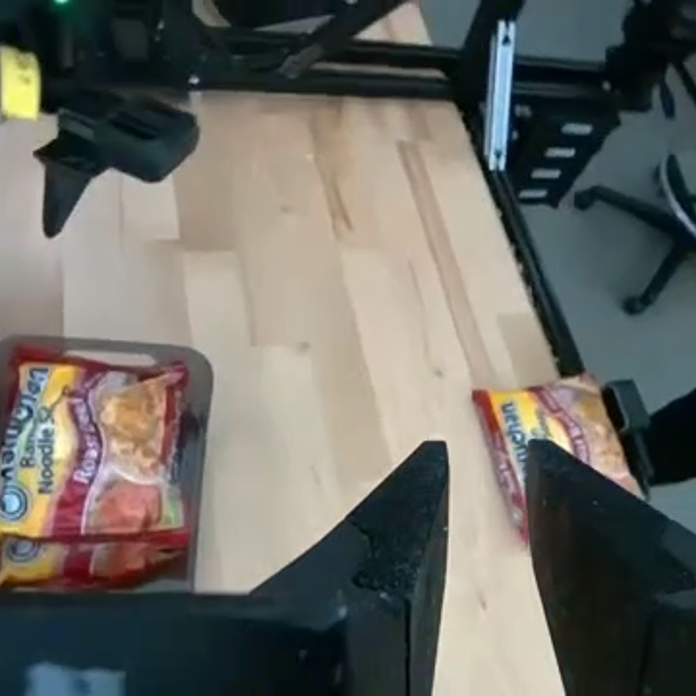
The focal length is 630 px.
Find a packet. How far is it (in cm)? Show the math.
Pixel: (91, 437)
Edges: (88, 360), (88, 542)
Size in the image = 542 − 360 = 182 px
Actual size ≈ 11.8 cm
Depth = focal length × actual size / size in the image = 630 × 11.8 / 182 = 40.8 cm
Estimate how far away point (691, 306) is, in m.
2.039
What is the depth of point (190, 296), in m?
0.535
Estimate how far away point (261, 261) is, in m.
0.574
